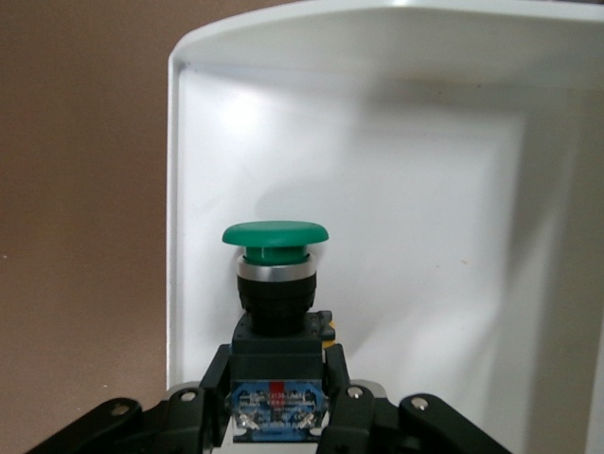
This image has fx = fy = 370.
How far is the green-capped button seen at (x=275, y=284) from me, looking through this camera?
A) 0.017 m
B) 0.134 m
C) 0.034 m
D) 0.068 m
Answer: B)
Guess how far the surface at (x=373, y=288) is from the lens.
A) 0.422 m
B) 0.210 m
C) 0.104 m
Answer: B)
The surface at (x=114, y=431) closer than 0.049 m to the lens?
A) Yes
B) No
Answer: B)
